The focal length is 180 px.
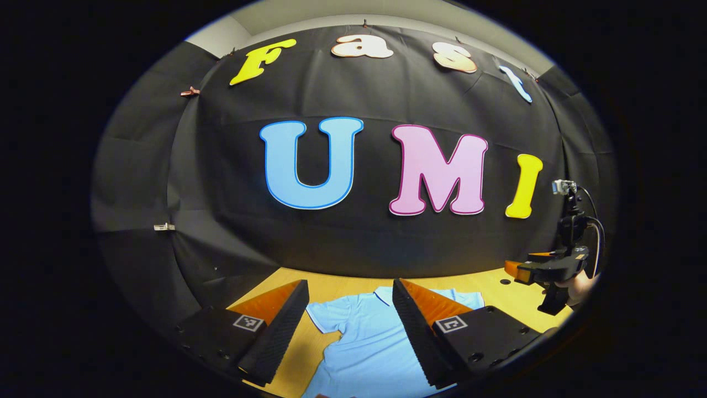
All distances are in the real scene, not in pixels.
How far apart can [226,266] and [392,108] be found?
90.7 centimetres

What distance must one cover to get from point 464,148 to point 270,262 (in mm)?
875

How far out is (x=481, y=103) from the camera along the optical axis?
1.428 ft

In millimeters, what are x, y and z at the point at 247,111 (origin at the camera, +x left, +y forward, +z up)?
(390, 462, 365)

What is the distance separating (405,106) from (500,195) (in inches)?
19.08

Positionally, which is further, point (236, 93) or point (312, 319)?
point (236, 93)

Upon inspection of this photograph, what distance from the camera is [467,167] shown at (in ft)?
1.586

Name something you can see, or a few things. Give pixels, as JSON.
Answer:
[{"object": "light blue polo shirt", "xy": [367, 342]}, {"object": "wooden table", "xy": [497, 293]}]

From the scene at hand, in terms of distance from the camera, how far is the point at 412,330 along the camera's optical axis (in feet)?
0.256

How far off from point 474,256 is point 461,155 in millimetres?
440

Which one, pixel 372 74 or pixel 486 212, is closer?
pixel 372 74

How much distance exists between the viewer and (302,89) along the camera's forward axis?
0.453 meters

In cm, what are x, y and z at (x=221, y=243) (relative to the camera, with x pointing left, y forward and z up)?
(53.7, 53.9, -18.2)

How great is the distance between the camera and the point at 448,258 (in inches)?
22.49

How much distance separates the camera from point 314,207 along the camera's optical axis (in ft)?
1.720

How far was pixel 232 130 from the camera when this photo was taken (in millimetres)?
473

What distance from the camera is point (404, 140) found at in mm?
480
